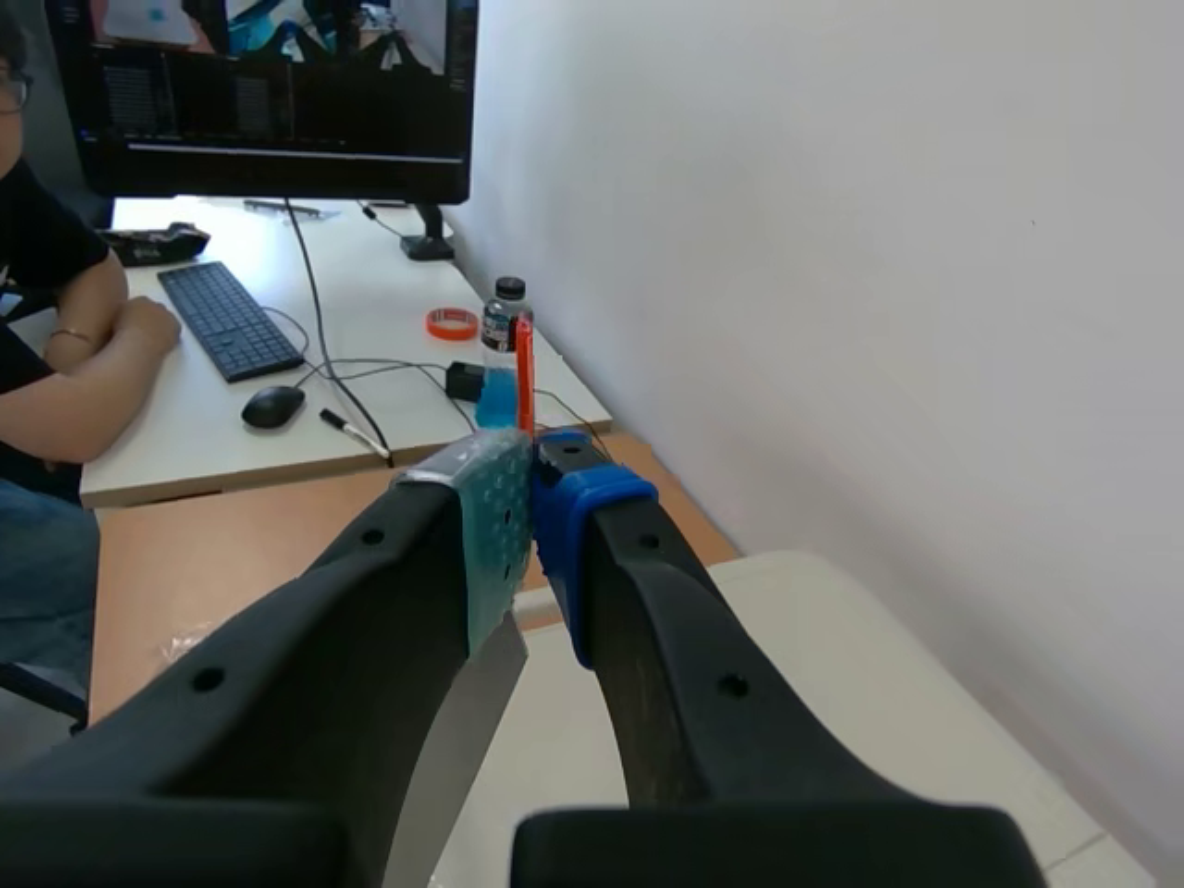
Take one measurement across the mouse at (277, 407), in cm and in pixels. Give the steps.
Real size ≈ 7.1 cm
Endpoints: (245, 407), (300, 407)
Size in the image = 300 − 245 = 55 px
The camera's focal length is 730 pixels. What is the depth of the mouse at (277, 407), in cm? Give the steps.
Depth = focal length × real size / size in the image = 730 × 7.1 / 55 = 94.2 cm
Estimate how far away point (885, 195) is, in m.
0.671
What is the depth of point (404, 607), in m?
0.089
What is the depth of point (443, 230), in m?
1.588
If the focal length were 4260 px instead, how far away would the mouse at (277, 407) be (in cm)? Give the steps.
Depth = focal length × real size / size in the image = 4260 × 7.1 / 55 = 549.9 cm
